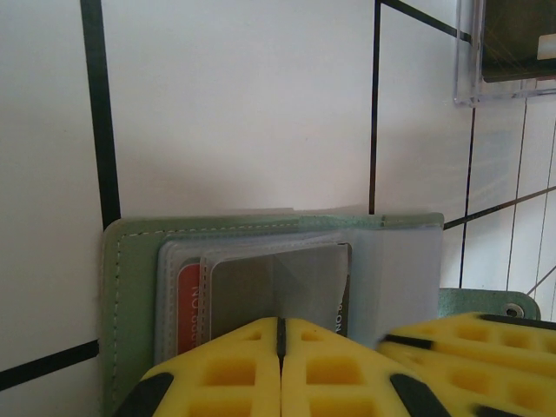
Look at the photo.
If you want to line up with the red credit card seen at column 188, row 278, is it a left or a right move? Left.
